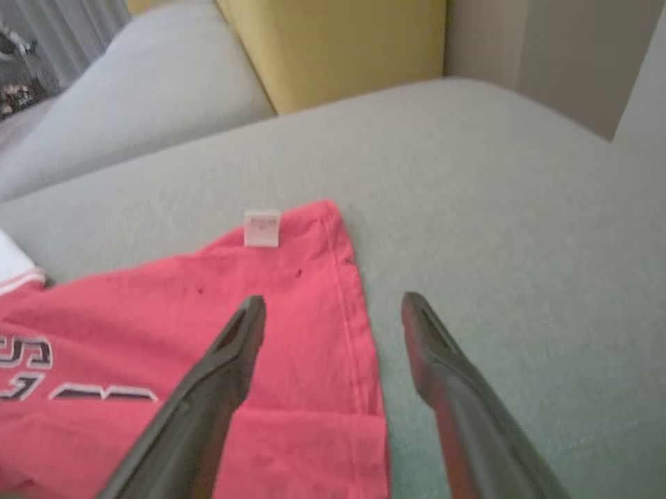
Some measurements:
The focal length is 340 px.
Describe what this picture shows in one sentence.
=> Two dark gripper fingers reach over a red piece of clothing with dark, white-edged lettering, lying on a grey upholstered seat with something yellow behind it.
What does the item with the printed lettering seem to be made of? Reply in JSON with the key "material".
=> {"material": "fabric"}
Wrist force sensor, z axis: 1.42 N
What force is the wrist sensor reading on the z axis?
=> The wrist sensor reads 1.42 N on the z axis.
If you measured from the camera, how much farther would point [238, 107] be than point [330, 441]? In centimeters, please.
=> 50.0
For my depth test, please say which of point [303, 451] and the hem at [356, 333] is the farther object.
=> hem at [356, 333]
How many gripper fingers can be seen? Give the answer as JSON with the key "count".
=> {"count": 2}
